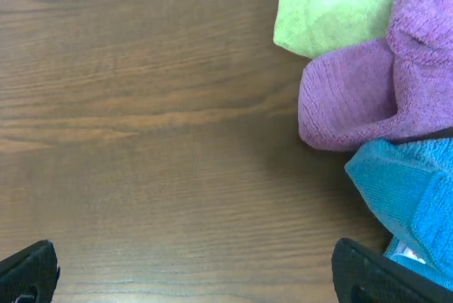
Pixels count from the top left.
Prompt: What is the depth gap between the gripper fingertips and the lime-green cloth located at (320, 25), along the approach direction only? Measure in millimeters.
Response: 249

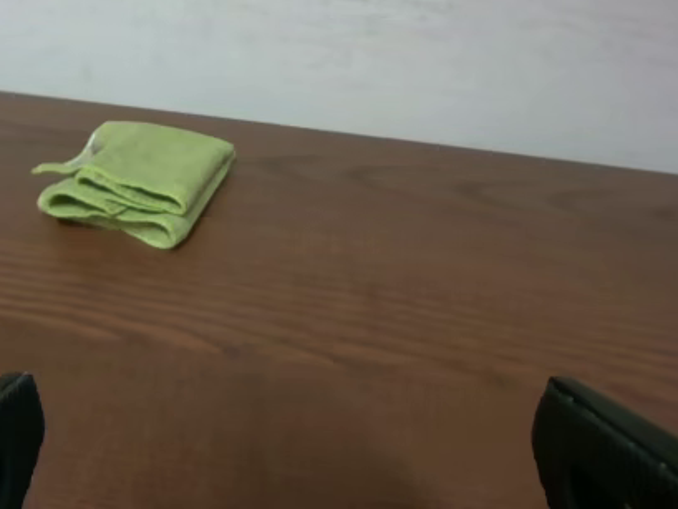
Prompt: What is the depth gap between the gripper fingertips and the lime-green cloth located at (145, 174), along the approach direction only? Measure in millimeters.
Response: 315

